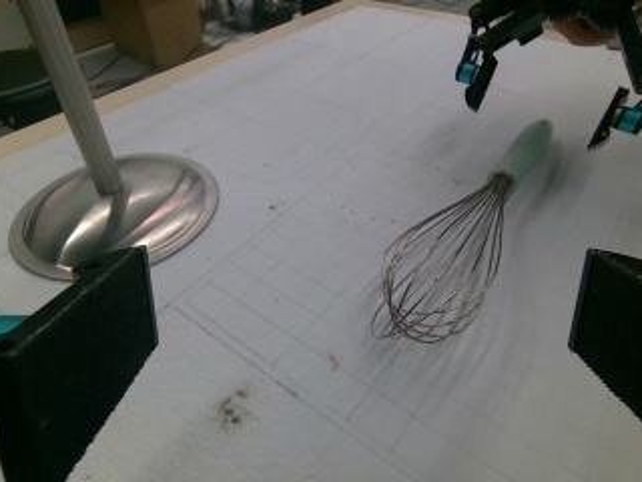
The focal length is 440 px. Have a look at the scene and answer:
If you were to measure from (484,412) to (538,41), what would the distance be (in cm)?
56.0

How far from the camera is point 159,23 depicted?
2.109 metres

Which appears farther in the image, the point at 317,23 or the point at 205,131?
the point at 317,23

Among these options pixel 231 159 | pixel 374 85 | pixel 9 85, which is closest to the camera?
pixel 231 159

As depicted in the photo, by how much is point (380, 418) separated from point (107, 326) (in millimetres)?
161

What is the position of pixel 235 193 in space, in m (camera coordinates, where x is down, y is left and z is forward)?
(-0.037, 0.066, 0.339)

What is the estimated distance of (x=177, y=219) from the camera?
309mm

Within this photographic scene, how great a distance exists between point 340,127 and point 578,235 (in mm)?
224

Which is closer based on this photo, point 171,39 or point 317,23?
point 317,23

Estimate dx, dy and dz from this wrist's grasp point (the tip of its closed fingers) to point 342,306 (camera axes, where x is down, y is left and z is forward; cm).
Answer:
(3.1, -0.3, 14.2)

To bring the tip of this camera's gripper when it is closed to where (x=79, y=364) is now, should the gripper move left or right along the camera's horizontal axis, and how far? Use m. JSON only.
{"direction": "left", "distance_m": 0.047}

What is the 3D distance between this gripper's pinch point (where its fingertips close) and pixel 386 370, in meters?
0.128

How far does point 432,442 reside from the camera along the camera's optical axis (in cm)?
19.7

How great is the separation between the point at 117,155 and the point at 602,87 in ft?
1.663

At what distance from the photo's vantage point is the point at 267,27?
240.6cm

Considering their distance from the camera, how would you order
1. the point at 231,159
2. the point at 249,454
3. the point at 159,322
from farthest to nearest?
the point at 231,159 > the point at 159,322 > the point at 249,454

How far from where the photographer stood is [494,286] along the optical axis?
0.871 ft

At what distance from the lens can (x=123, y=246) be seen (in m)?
0.288

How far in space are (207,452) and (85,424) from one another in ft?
0.471

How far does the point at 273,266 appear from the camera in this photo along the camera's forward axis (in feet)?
0.921

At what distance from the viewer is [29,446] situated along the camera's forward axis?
0.057 metres

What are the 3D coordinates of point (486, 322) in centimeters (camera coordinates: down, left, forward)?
(4.6, -9.3, 24.5)

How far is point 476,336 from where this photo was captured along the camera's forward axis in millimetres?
239

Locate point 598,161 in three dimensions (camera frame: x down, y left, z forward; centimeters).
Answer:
(-6.7, -23.5, 36.6)

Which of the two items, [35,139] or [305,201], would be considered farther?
[35,139]

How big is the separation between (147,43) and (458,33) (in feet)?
6.581

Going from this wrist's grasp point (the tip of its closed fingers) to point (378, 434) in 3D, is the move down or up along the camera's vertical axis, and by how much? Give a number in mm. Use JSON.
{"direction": "down", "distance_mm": 82}
